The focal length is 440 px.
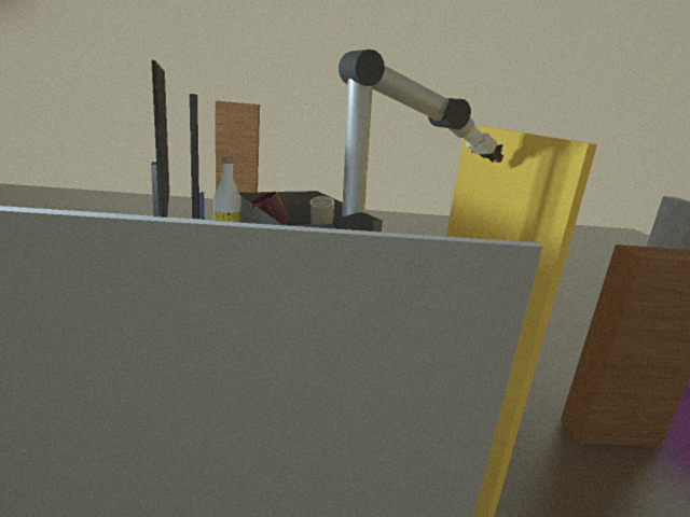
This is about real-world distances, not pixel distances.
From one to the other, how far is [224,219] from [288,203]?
31.3 centimetres

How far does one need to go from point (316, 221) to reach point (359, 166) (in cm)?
31.5

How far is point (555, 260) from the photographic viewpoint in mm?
1027

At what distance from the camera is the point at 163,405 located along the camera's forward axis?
715 millimetres

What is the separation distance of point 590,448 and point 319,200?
5.296ft

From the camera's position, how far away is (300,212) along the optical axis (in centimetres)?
154.7

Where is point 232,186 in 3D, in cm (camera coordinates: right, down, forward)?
(-31.9, -20.2, 123.8)

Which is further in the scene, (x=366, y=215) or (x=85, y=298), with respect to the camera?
(x=366, y=215)

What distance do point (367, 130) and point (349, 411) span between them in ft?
1.988

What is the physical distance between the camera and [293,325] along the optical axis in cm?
68.4

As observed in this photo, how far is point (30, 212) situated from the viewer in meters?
0.595

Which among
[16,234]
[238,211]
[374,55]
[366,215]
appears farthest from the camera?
[238,211]

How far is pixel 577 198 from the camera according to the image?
97.5 centimetres

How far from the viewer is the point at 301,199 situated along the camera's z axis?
1532 millimetres

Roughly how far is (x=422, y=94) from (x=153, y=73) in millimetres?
580

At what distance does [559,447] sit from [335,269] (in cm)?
174.3

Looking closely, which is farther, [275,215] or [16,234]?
[275,215]

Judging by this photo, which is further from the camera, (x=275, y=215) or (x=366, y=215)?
(x=275, y=215)

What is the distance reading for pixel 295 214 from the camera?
5.057 ft

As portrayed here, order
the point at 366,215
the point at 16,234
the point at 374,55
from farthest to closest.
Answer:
the point at 366,215 > the point at 374,55 > the point at 16,234

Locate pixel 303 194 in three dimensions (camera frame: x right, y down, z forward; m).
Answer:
(-0.146, -0.223, 1.530)

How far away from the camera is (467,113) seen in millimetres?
1099

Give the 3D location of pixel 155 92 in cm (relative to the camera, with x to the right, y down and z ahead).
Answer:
(-35.7, -31.3, 82.3)
